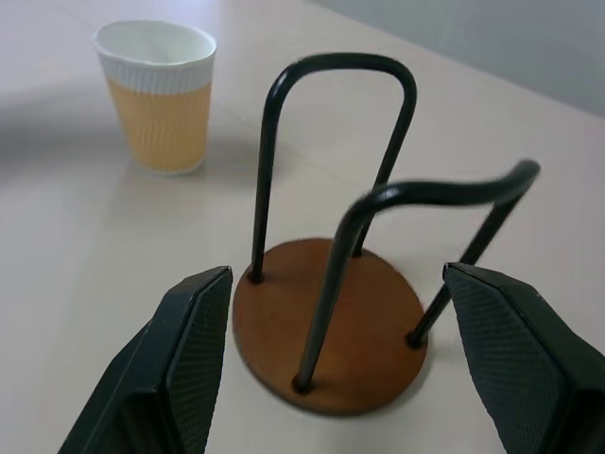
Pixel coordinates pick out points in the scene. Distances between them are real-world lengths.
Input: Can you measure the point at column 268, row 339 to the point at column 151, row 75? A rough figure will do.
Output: About 17 cm.
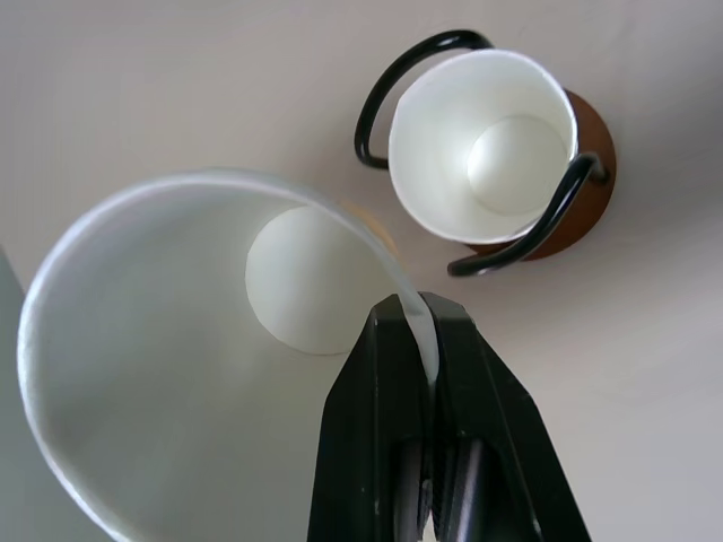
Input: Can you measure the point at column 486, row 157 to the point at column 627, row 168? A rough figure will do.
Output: About 8 cm.
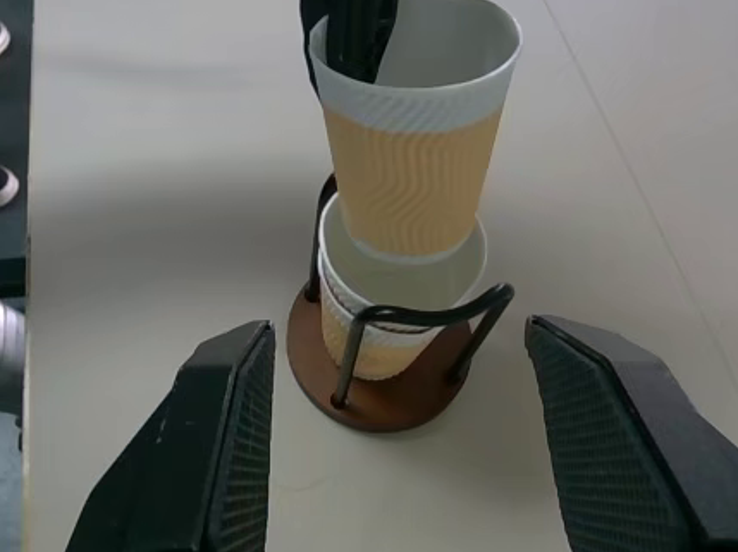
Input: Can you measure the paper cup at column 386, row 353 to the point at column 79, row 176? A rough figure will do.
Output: About 23 cm.
